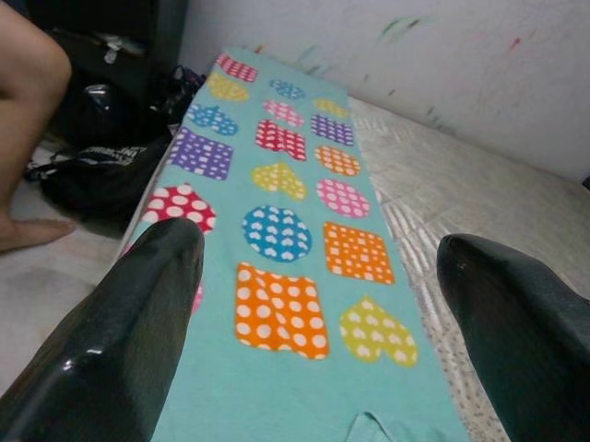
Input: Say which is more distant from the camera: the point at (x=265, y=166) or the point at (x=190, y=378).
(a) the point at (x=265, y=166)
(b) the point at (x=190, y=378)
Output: a
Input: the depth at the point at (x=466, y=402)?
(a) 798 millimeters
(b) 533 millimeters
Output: b
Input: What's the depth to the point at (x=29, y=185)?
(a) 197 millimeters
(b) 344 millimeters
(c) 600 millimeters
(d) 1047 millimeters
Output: d
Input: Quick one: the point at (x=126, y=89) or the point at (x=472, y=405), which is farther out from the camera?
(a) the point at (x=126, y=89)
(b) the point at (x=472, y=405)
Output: a
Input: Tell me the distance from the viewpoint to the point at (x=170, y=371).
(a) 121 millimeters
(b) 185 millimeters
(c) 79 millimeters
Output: c
